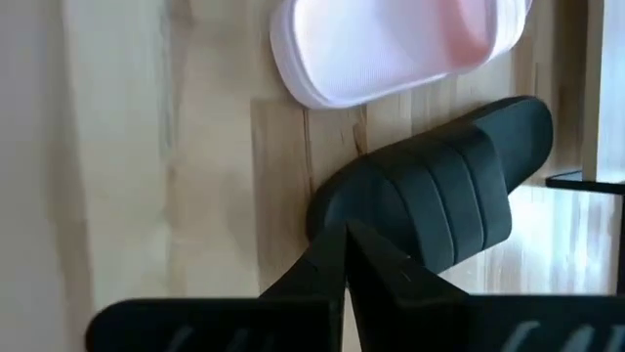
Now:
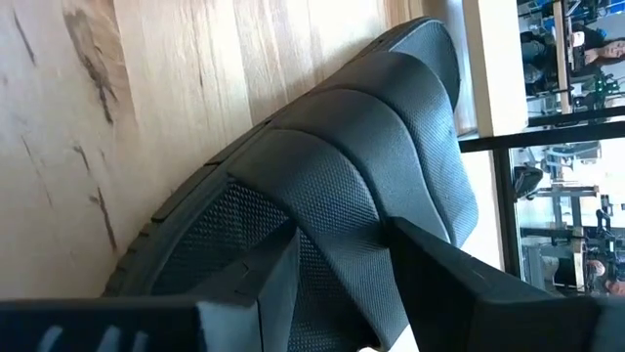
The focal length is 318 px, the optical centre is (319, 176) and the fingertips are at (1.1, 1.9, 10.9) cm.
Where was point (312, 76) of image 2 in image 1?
[447, 116]
